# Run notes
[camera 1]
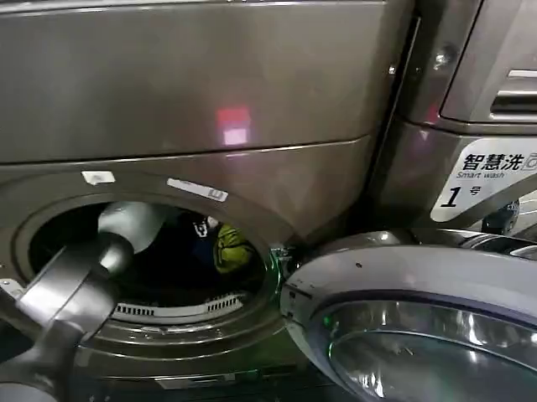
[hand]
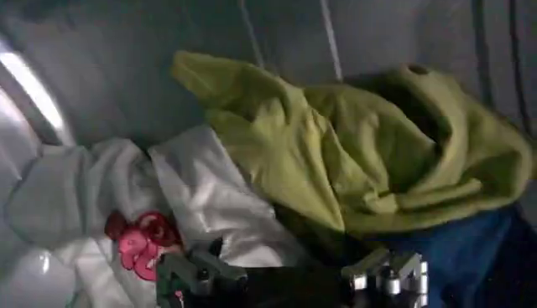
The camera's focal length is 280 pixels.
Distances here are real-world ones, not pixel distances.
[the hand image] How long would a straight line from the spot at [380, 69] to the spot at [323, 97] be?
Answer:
0.070 m.
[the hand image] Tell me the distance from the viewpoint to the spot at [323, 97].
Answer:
0.318 m.
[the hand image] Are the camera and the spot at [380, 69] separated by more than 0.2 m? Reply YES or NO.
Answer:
YES.
